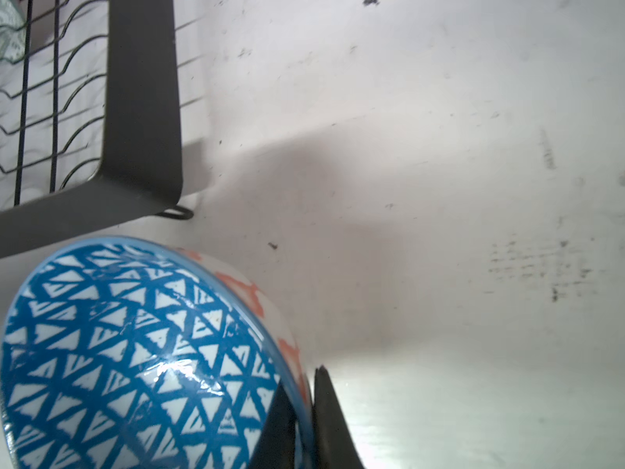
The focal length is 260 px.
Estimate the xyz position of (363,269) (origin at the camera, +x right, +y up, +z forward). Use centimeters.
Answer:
(3.0, -1.9, 15.6)

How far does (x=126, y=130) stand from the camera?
0.131 m

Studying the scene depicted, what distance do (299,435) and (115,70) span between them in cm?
17.1

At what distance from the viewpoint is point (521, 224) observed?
14.0 cm

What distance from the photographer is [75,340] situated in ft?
0.342

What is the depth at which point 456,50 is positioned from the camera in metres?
0.161

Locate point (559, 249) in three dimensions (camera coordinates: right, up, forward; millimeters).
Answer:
(123, -7, 135)

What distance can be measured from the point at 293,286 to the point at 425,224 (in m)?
0.085

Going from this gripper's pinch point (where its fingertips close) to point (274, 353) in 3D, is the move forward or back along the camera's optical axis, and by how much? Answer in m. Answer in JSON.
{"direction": "back", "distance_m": 0.030}

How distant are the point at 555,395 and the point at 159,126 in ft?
0.798

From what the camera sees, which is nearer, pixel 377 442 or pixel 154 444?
pixel 154 444

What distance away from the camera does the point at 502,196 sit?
144mm

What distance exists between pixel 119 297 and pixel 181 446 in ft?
0.214

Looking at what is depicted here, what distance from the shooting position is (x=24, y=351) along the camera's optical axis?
94 mm

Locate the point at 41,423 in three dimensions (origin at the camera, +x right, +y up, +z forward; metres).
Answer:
(-0.105, -0.069, 0.100)

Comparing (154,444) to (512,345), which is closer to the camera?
(154,444)

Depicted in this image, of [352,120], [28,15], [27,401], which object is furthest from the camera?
[28,15]

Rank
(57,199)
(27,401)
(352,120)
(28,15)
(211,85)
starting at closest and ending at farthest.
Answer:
(27,401) → (57,199) → (352,120) → (211,85) → (28,15)

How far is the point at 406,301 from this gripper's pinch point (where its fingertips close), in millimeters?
79

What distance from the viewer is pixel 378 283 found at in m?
0.153

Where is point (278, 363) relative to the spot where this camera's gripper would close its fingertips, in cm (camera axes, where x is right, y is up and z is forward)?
(-0.5, 1.9, -3.0)

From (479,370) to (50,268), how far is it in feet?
0.610

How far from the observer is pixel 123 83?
0.436 feet

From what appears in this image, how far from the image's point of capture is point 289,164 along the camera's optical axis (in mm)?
177

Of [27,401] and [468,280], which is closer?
[27,401]

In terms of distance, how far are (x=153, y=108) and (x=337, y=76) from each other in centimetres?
11.8

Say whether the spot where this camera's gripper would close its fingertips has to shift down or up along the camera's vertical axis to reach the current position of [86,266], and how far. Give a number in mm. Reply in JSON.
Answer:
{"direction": "up", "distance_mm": 39}
